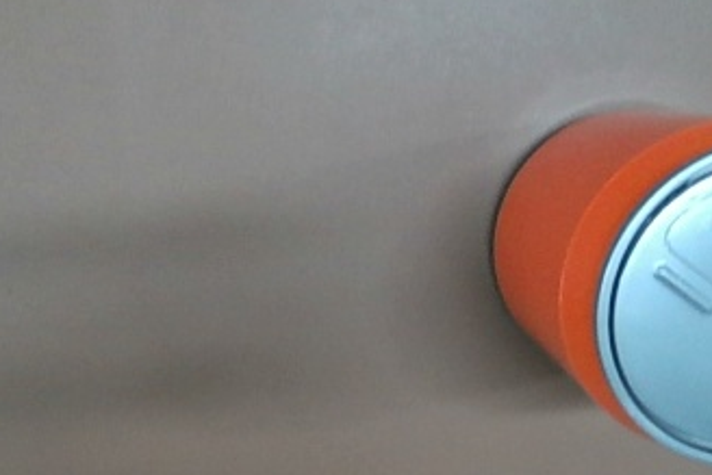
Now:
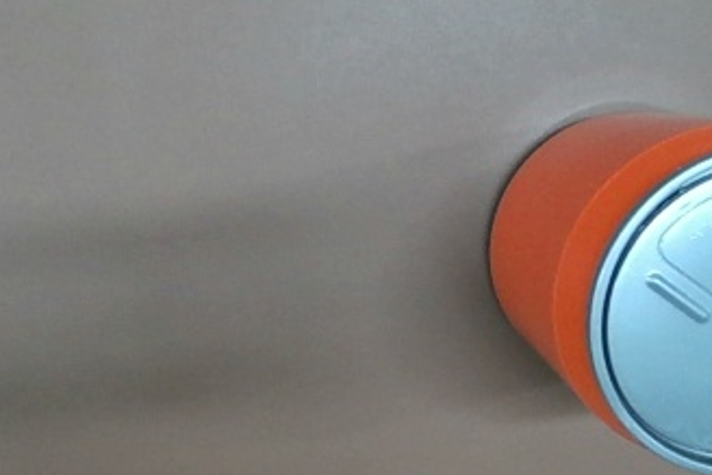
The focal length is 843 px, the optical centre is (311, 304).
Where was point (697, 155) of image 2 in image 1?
[704, 149]
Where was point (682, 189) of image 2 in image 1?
[689, 183]
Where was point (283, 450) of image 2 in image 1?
[285, 440]
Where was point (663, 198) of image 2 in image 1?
[669, 192]
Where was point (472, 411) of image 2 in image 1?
[473, 404]
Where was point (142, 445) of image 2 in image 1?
[145, 434]
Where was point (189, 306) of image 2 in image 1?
[195, 296]
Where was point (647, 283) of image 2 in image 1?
[654, 275]
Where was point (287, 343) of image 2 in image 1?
[291, 334]
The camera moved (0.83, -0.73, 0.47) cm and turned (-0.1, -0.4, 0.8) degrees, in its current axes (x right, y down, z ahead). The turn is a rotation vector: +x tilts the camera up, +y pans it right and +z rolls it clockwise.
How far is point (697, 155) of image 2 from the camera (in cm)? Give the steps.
Match in image 1: (704, 149)
Lens distortion: small
With the camera's turn undone = (704, 149) rotated by (0.1, 0.4, -0.8) degrees = (709, 141)
Disparity in y = 141 - 155 = -14 px
Pixels from centre = 141 - 304 = -163 px
Depth = (focal length * move down - pixels from centre * move ahead) / disparity = (843 * (-0.73) - (-163) * 0.47) / (-14) = (-615.39 - (-76.61)) / (-14) = -538.78 / (-14) = 38.5 cm
